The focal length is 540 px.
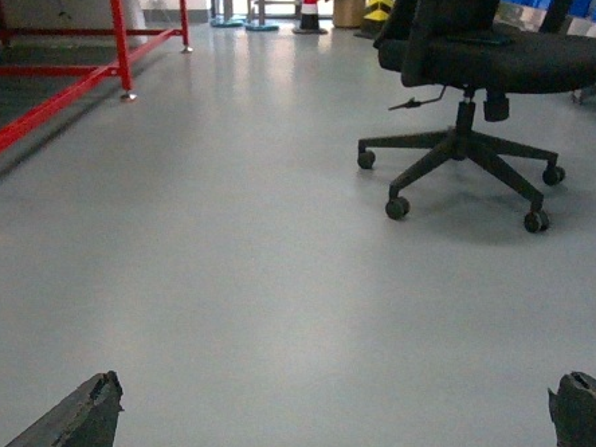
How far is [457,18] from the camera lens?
1.634 metres

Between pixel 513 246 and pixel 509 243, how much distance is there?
1.2cm

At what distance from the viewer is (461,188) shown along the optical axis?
1705 millimetres

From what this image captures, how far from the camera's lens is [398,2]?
1509mm

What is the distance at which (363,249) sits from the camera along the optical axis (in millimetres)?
1346

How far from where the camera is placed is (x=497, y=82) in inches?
49.63

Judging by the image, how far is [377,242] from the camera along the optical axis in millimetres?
1378

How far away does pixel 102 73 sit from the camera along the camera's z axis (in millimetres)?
2445

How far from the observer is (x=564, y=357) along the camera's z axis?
98.7 cm

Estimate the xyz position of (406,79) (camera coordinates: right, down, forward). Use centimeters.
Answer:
(27.8, -37.1, 143.2)

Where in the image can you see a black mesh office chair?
[477, 67]

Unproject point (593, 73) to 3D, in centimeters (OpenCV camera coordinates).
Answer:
(72.3, -36.6, 135.9)
